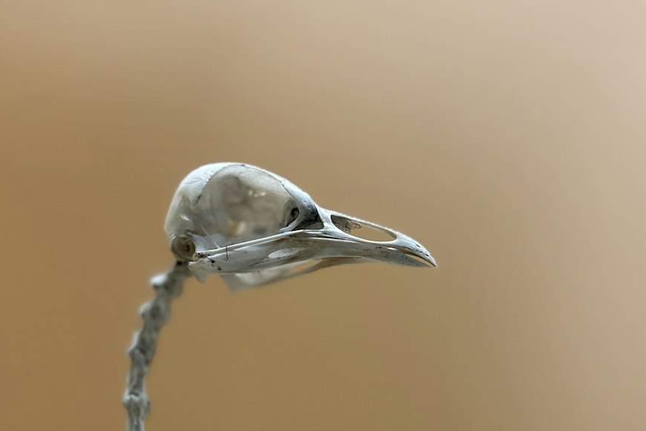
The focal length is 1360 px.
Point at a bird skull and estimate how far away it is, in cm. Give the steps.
Pixel: (269, 229)
Edges: (168, 213), (433, 259)
Apparent size = √((433 − 168)² + (259 − 213)²) = 269 px
Real size ≈ 6.9 cm
Distance = focal length × real size / apparent size = 1360 × 6.9 / 269 = 34.9 cm
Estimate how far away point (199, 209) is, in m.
0.352
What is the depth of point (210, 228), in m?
0.355
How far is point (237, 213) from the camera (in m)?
0.362
